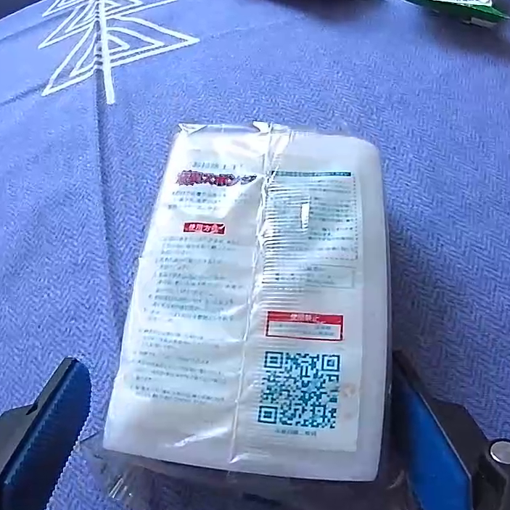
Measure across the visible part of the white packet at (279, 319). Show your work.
Actual size ≈ 6.0 cm
Opposite edges: (127, 315), (390, 322)
Size in the image = √((390 - 127)² + (322 - 315)²) = 263 px
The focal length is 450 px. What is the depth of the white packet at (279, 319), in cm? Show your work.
Distance from the camera = focal length · actual size / size in the image = 450 · 6.0 / 263 = 10.3 cm
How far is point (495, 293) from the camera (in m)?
0.125
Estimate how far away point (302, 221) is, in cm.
10.7
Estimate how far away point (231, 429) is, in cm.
8.7
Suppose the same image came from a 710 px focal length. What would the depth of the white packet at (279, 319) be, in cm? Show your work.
Distance from the camera = focal length · actual size / size in the image = 710 · 6.0 / 263 = 16.2 cm
